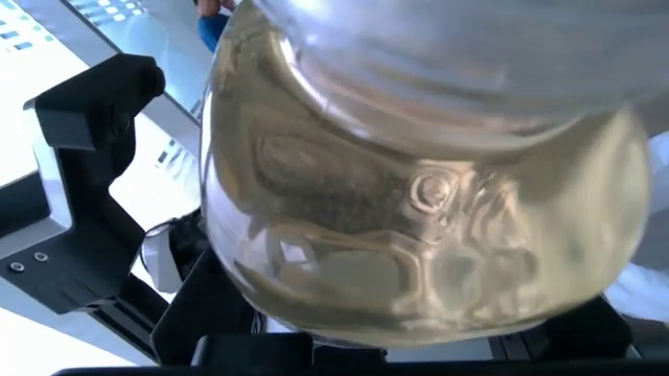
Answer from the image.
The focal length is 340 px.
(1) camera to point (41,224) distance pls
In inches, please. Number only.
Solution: 7.6
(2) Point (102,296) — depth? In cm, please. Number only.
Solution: 22.8
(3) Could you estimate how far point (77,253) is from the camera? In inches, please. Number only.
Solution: 8.2
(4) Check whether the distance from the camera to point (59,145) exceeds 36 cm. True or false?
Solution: False.
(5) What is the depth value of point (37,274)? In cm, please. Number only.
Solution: 20.8
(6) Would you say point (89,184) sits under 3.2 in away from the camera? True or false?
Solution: False.
